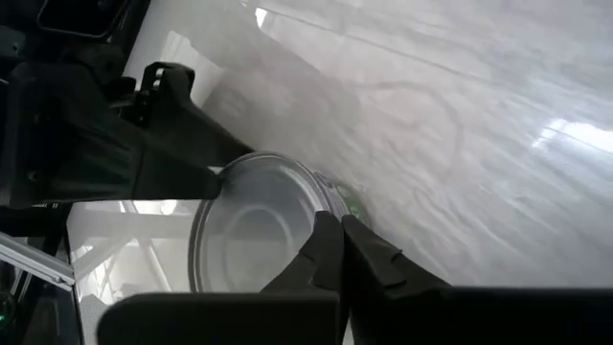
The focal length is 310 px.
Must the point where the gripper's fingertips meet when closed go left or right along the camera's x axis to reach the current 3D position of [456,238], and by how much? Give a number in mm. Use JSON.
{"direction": "right", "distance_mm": 42}

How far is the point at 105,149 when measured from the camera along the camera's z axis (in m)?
0.131

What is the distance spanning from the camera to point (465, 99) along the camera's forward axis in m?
0.114

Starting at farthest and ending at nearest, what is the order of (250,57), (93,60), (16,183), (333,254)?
1. (250,57)
2. (93,60)
3. (16,183)
4. (333,254)

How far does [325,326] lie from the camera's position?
3.5cm

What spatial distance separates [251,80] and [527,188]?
160mm

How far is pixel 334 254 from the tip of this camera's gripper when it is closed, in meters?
0.036

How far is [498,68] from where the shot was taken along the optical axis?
0.357ft

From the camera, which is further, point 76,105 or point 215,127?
point 215,127

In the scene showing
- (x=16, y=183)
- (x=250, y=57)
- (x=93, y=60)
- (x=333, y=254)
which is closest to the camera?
(x=333, y=254)

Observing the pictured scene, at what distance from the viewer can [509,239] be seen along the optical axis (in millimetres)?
99

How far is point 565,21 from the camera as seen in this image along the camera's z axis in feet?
0.325

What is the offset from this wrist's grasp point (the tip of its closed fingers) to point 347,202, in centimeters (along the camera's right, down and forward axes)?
(0.7, -0.5, 3.4)

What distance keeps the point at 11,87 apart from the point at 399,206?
15.4 cm

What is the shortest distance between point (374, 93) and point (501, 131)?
0.179ft

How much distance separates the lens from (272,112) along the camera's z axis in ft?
0.594

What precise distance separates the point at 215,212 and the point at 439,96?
0.417 feet

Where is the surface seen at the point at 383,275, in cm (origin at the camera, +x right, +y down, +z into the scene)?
(1.5, 2.1, 6.4)

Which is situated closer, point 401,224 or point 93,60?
point 401,224

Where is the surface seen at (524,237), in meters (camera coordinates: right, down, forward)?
(0.068, 0.020, 0.097)

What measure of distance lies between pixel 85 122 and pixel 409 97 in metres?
0.135

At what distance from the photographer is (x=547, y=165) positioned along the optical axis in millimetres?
96

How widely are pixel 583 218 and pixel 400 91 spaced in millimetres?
76

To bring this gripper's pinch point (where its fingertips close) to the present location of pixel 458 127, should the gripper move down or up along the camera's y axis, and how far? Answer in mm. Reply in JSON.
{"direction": "up", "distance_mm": 36}

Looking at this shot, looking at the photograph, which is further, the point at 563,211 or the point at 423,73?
the point at 423,73

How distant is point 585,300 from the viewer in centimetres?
3.4

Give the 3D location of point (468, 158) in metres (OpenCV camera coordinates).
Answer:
(0.058, -0.006, 0.110)
